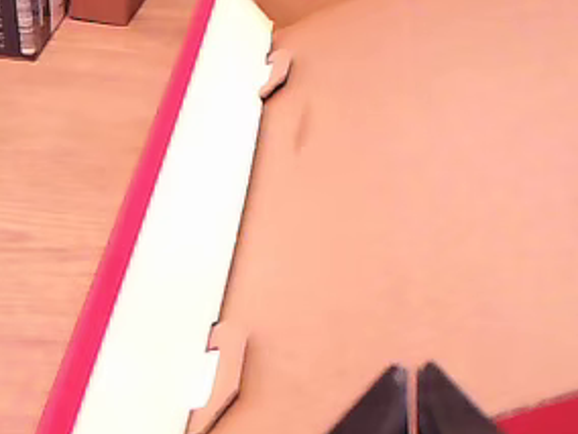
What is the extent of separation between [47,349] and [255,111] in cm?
14.4

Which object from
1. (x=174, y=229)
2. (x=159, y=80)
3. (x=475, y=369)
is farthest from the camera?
(x=159, y=80)

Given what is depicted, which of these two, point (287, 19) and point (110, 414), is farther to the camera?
point (287, 19)

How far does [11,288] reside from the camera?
32.5 centimetres

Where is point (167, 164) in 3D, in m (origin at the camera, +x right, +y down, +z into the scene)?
(-0.041, -0.018, 0.321)

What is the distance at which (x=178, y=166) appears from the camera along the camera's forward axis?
1.067 feet

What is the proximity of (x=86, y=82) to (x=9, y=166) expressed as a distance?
2.92 inches

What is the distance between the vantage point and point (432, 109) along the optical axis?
1.087 feet

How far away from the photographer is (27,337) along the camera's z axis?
30.8 centimetres

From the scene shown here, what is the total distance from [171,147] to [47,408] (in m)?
0.118

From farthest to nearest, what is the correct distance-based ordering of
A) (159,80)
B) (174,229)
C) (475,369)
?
1. (159,80)
2. (174,229)
3. (475,369)

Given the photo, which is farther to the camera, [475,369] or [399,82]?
[399,82]

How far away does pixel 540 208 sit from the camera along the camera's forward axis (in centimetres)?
25.3

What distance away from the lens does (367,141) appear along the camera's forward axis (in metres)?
0.338

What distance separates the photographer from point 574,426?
148mm

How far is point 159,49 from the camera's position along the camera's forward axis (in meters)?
0.472

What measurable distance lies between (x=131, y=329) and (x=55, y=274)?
7.7 cm

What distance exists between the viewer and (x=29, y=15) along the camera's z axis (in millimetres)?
440

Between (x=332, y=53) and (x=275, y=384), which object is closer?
(x=275, y=384)

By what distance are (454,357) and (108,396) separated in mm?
90

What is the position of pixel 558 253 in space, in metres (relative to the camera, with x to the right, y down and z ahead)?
(0.070, 0.010, 0.235)

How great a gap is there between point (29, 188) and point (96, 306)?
12.5 centimetres

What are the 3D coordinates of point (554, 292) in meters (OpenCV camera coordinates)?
(0.066, 0.019, 0.225)
